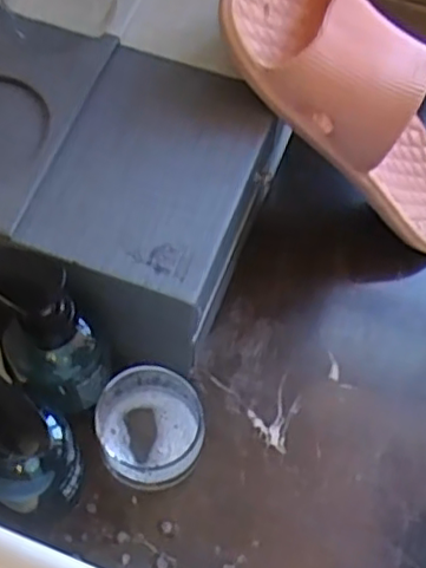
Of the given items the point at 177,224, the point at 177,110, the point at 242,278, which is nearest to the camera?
the point at 177,224

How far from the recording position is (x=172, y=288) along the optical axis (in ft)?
1.450

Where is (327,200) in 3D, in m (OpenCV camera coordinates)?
(0.094, -0.068, 0.630)

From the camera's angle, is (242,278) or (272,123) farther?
(242,278)

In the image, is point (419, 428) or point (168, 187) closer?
point (168, 187)

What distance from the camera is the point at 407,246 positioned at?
59.6 cm

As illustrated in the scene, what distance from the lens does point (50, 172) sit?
470 mm

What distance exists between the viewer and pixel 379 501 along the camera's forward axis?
51.9cm

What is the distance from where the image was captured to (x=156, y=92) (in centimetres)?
51.9

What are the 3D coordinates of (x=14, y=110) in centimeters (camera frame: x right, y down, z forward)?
(-13.1, -11.4, 49.1)

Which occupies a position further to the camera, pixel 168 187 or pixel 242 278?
pixel 242 278

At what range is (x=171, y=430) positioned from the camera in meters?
0.506

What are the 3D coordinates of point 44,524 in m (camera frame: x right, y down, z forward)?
(-0.117, 0.167, 0.493)

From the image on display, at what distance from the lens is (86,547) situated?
0.491 m

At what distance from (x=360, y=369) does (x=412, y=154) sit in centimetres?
17.4

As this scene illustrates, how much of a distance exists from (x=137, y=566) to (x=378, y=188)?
319 mm

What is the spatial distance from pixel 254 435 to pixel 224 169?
19.2 centimetres

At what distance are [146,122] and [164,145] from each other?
22mm

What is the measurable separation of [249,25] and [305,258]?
0.199 metres

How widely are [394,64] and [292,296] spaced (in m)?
0.189

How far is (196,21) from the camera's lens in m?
0.537

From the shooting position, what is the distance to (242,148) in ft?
1.630

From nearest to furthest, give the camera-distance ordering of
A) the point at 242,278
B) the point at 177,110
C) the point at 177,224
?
the point at 177,224, the point at 177,110, the point at 242,278
